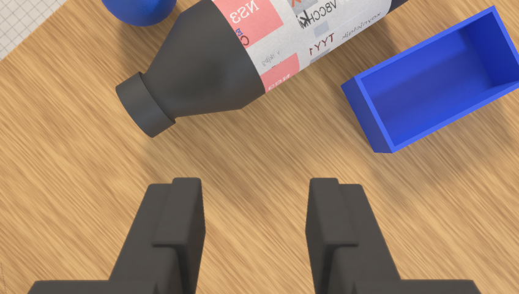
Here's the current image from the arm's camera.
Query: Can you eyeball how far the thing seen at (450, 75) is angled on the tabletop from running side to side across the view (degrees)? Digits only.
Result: 27
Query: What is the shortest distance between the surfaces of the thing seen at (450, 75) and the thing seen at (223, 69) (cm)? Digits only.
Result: 1.7
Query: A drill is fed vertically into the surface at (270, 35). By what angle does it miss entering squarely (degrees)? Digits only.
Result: 23
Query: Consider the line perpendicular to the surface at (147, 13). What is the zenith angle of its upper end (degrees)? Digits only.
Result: 68
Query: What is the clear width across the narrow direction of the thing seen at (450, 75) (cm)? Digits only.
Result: 3.8
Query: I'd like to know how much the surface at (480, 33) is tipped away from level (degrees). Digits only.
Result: 90
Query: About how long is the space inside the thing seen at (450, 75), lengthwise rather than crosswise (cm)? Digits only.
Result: 7.6
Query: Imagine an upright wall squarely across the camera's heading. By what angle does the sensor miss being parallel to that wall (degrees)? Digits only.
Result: 88
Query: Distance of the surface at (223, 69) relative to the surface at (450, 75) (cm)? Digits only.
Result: 13.5
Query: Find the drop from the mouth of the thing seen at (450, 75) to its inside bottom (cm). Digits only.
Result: 2.4
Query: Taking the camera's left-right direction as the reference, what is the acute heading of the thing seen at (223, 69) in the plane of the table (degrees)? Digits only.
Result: 33
